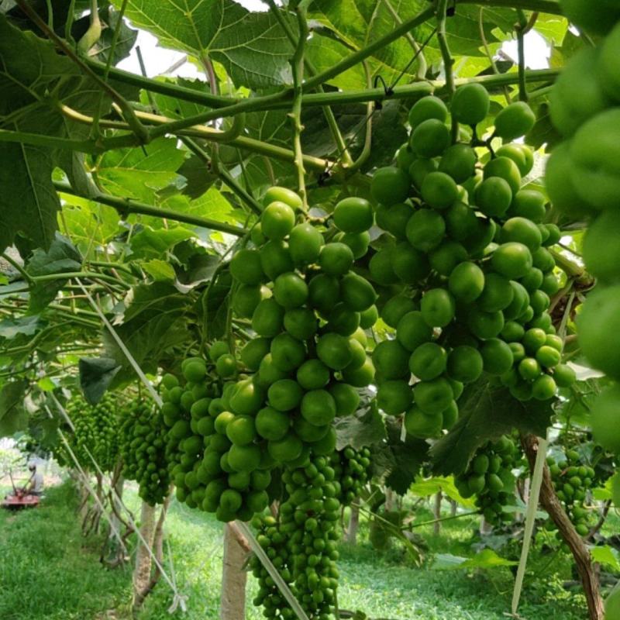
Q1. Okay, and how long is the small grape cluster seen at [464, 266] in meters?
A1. approx. 0.188 m

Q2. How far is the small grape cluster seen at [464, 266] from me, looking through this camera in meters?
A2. approx. 0.558 m

